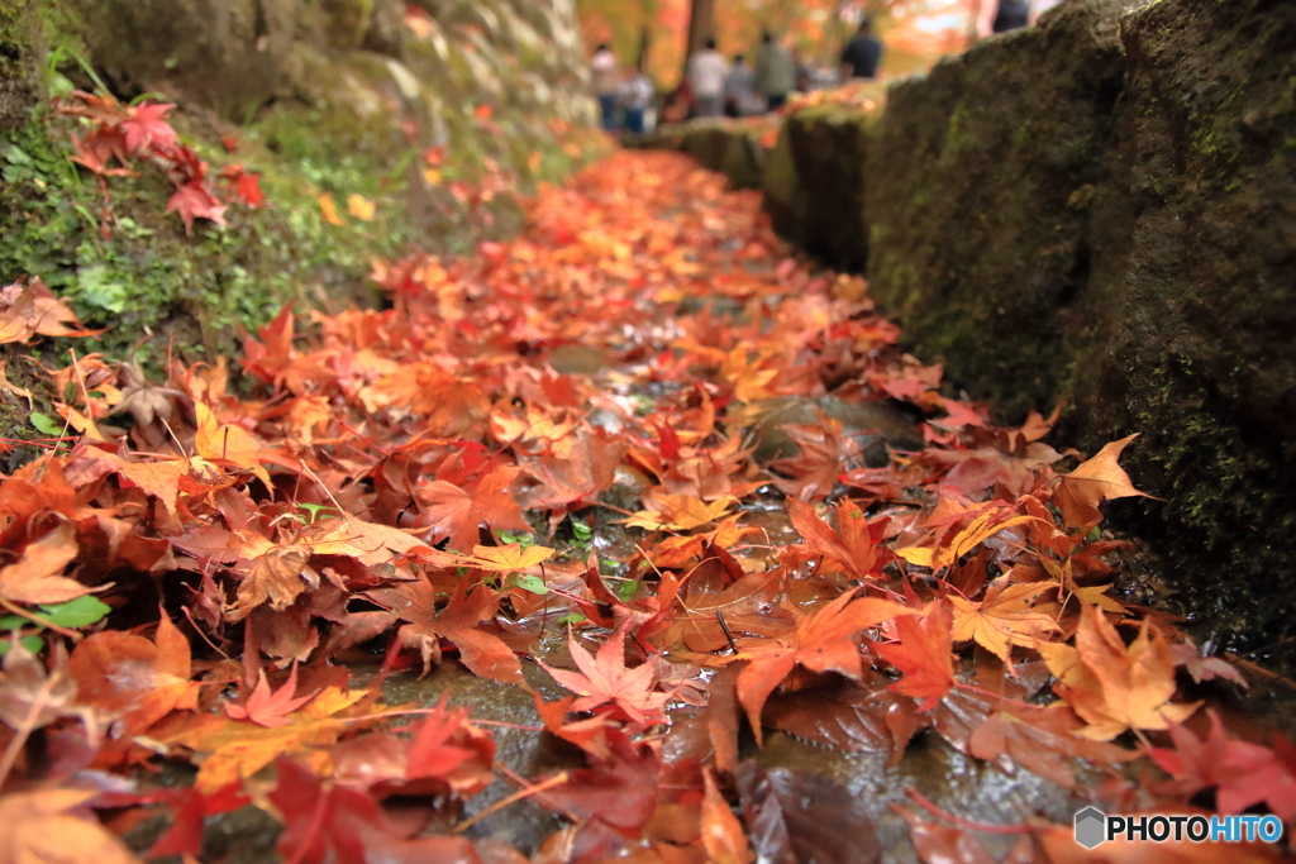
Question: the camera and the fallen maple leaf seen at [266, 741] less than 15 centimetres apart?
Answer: no

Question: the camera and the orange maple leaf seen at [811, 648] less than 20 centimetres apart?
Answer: no

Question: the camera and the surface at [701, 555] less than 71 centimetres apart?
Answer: yes

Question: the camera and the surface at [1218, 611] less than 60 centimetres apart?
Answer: yes

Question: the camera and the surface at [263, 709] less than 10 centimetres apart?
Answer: no

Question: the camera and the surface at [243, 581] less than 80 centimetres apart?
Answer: yes

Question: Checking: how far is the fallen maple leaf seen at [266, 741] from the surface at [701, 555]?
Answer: about 20.5 centimetres

